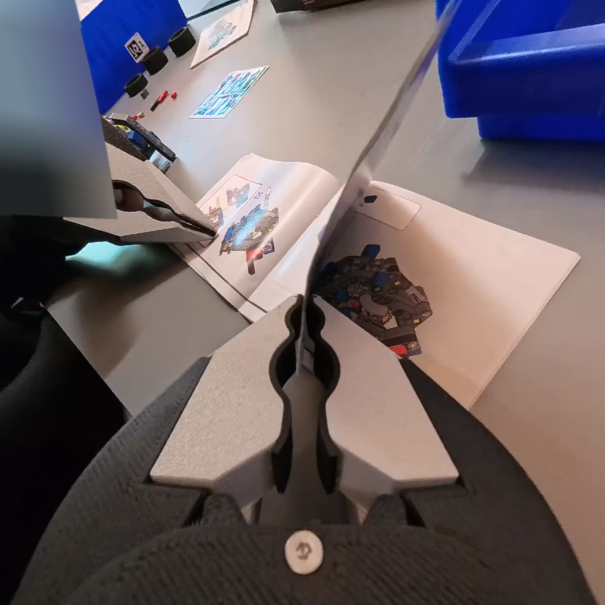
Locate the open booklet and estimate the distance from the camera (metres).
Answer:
[503, 270], 0.142 metres

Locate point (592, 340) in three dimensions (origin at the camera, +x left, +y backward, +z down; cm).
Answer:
(-10.3, -11.4, 1.4)

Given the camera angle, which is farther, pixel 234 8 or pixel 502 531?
pixel 234 8

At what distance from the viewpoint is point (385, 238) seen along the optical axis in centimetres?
17.9

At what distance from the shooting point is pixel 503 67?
0.140 m

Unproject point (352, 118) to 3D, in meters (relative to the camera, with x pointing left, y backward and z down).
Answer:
(-0.038, -0.259, -0.139)

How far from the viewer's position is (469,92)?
15.5 cm

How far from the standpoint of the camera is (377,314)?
15.7 centimetres

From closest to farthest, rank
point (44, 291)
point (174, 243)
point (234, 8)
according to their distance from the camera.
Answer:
point (174, 243)
point (44, 291)
point (234, 8)

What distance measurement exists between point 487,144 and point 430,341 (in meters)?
0.122

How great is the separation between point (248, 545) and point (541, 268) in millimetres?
148

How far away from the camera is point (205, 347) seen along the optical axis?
198mm

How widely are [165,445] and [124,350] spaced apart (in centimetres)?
19.1

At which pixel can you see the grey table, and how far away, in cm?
[336, 77], 30.6 cm

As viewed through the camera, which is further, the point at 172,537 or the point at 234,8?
the point at 234,8

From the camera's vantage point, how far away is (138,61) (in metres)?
0.658

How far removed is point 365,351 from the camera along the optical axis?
0.317 ft

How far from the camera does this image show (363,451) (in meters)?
0.067

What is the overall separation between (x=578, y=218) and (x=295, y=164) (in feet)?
0.594
